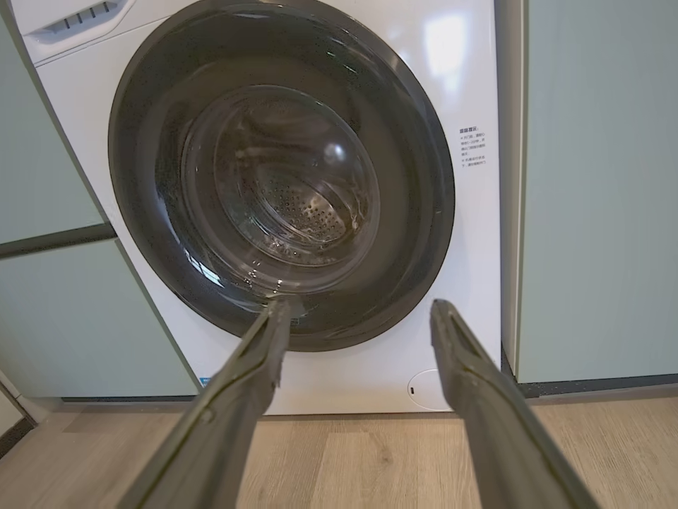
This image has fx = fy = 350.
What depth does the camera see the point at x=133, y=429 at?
around 87.9 cm

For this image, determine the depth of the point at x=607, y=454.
around 54.6 cm

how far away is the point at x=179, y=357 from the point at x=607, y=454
around 81.3 cm

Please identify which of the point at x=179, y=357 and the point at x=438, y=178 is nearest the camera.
the point at x=438, y=178

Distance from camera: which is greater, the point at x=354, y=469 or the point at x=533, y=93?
the point at x=354, y=469

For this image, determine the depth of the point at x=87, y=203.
around 58.9 cm

